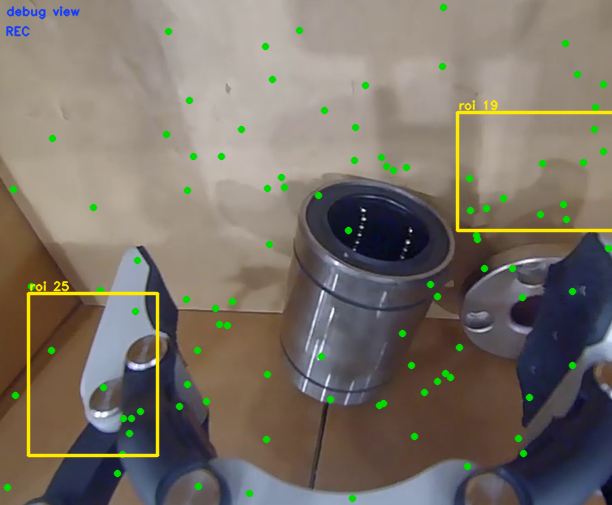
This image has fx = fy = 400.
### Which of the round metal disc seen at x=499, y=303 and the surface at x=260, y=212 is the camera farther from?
The surface at x=260, y=212

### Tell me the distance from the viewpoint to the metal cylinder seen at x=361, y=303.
0.115 m

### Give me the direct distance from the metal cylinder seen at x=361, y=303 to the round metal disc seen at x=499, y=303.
0.063 m

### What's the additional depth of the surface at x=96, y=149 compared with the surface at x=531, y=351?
0.068 m

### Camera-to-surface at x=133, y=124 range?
0.152 m

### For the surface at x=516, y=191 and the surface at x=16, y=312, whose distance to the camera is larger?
The surface at x=16, y=312

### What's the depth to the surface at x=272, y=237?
0.172 m

